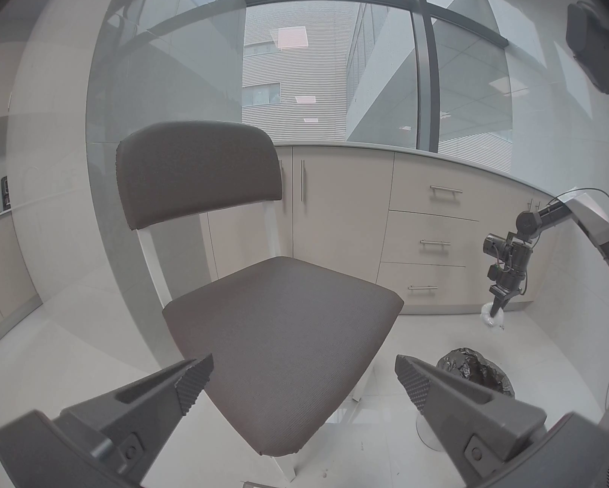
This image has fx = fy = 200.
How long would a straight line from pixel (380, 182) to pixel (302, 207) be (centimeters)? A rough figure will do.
roughly 32 centimeters

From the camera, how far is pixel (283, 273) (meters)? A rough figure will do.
I'd estimate 0.47 meters.

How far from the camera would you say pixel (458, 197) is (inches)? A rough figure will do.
27 inches, roughly.

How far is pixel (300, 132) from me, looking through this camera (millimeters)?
1216 millimeters, roughly.

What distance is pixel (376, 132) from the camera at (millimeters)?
Around 1134 millimeters.

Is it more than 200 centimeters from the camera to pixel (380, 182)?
nope

